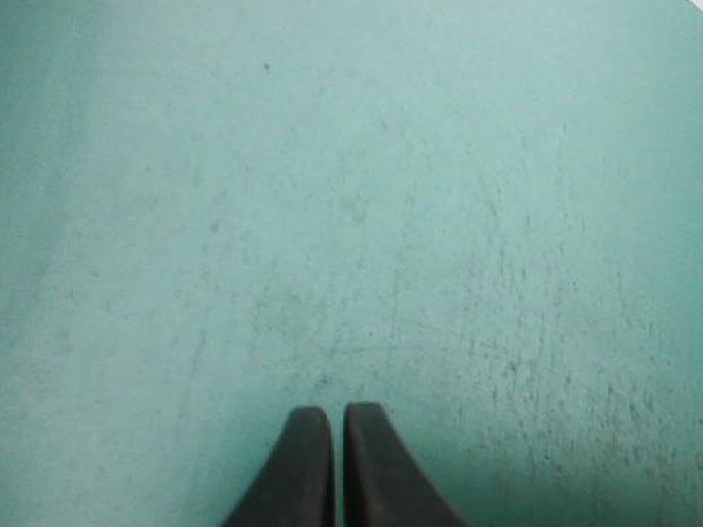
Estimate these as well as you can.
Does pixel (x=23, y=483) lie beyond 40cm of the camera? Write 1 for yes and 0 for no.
0
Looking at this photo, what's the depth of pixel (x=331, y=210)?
about 35.0cm
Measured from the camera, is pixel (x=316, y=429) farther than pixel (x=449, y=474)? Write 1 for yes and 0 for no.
0
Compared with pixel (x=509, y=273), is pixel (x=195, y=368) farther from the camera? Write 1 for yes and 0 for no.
0
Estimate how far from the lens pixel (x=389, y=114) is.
about 38.9cm
